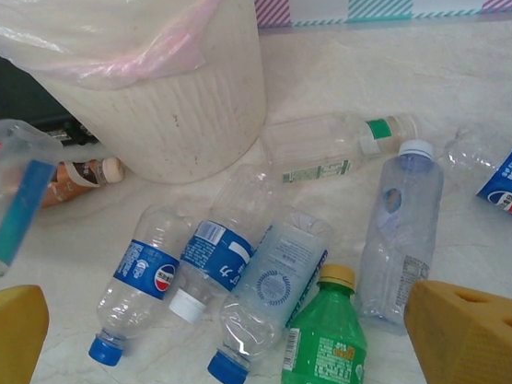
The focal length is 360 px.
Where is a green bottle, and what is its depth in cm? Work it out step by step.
Position in the image: (327, 344)
Endpoints: (291, 325), (359, 325)
Apparent span = 359 − 291 = 68 px
Actual span ≈ 5.3 cm
Depth = focal length × actual span / apparent span = 360 × 5.3 / 68 = 28.1 cm
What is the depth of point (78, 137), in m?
0.507
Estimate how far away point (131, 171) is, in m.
0.485
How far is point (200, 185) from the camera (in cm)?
44.7
